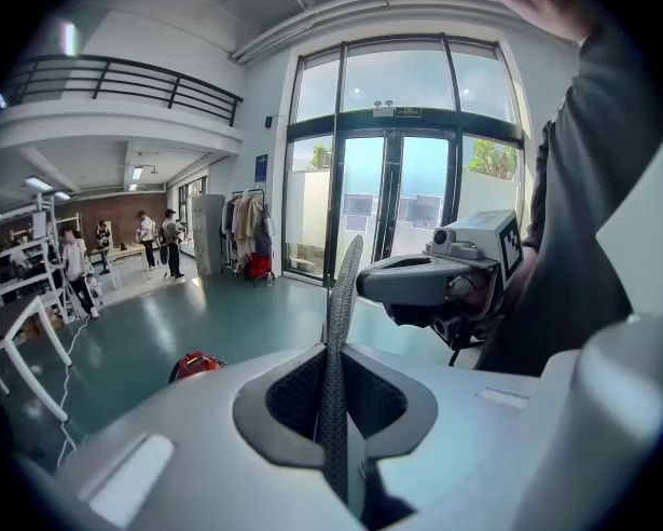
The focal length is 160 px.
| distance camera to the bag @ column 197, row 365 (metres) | 0.59 |
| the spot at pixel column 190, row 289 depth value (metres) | 2.10 |
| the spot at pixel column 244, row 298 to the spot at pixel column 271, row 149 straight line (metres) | 2.33 |
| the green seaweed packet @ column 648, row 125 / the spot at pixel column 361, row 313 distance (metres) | Not found. |
